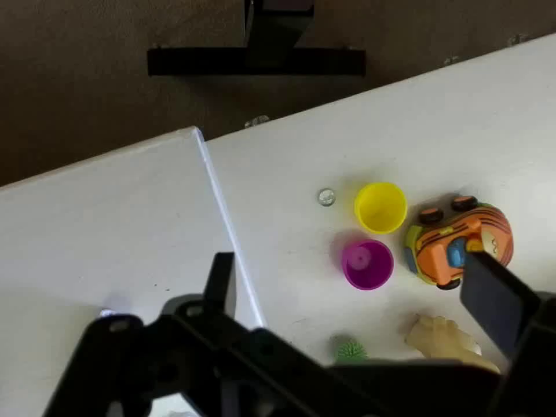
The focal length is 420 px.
> How far from the camera would you say the spot at pixel column 425, row 123 is? Measure in cm. Reply in plain English.
Roughly 51.0 centimeters.
> Measure how far the spot at pixel column 469, row 68 and the spot at pixel column 361, row 233 are from each other. Measure in cm. Reply in plain English.
They're about 23.2 centimeters apart.
> How far is the spot at pixel column 378, row 324 from the spot at pixel column 449, row 305? Measure in cm. Reply in plain English.
Approximately 9.6 centimeters.
> i need the depth for the spot at pixel column 469, row 68
Measure in cm. Reply in plain English.
It's roughly 50.6 centimeters from the lens.
> what is distance of the spot at pixel column 337, row 116 to the camera
Measure in cm. Reply in plain English.
Looks like 49.6 centimeters.
